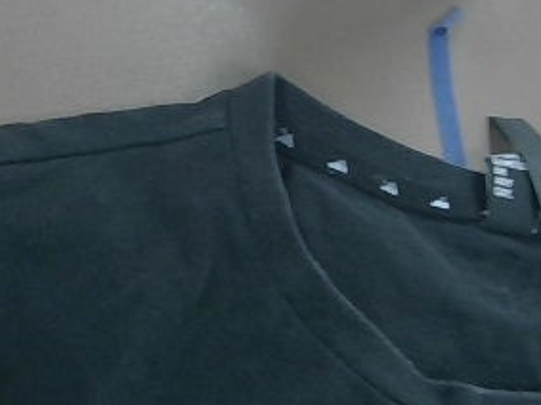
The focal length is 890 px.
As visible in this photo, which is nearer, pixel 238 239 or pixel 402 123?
pixel 238 239

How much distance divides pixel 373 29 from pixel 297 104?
0.190 feet

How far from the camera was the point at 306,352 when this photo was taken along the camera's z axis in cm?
27.5

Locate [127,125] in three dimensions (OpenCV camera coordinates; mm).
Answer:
(-45, -25, 281)

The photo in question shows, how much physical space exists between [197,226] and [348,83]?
0.299 ft

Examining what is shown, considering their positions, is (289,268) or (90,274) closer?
(90,274)

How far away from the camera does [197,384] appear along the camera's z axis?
0.26m

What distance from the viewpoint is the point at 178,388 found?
0.843ft

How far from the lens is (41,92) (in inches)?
11.10

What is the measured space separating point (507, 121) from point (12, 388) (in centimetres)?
21.5

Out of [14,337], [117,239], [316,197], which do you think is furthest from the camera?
[316,197]

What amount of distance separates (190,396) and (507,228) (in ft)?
0.45

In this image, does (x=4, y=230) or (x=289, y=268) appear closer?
(x=4, y=230)

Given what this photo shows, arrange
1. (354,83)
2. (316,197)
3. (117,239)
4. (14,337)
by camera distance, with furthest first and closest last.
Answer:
(354,83), (316,197), (117,239), (14,337)

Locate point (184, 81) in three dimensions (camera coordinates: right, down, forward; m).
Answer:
(-0.030, -0.042, 0.304)

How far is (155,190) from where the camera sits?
27.5 cm

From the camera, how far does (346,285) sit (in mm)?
291

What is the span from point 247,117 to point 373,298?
7.3cm

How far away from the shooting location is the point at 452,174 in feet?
1.07

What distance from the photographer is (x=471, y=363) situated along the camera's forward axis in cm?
29.9

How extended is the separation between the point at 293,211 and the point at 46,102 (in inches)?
3.42

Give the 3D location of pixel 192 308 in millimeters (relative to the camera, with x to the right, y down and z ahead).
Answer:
(-23, 32, 267)

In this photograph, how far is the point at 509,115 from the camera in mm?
357
